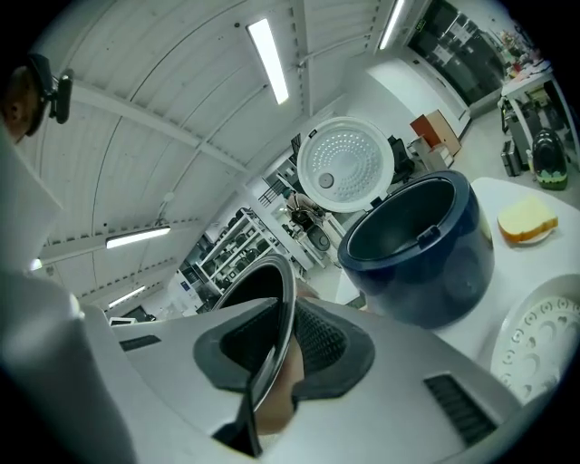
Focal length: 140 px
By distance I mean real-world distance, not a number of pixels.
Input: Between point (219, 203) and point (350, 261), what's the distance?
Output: 3.69 m
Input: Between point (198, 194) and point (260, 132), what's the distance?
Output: 1.86 m
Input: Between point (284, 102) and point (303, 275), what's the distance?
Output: 3.58 m
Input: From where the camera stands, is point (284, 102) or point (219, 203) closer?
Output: Point (284, 102)
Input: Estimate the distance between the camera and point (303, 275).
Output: 2.98 m
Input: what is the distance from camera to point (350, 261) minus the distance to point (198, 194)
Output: -2.40 m
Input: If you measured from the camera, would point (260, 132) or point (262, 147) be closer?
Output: Point (260, 132)
